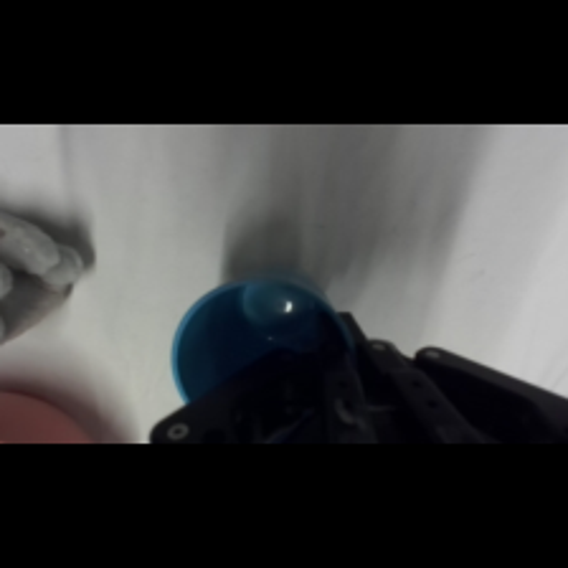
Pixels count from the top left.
Q1. From the camera's point of view, is the bowl @ (44,417) more than 300 mm away?
[A] Yes
[B] No
A1. B

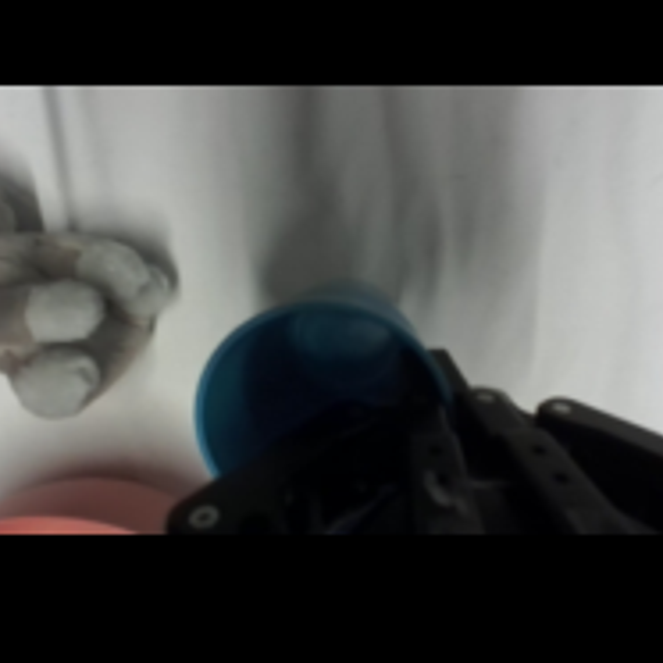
Q2. From the camera's point of view, is the bowl @ (62,511) more than 400 mm away?
[A] Yes
[B] No
A2. B

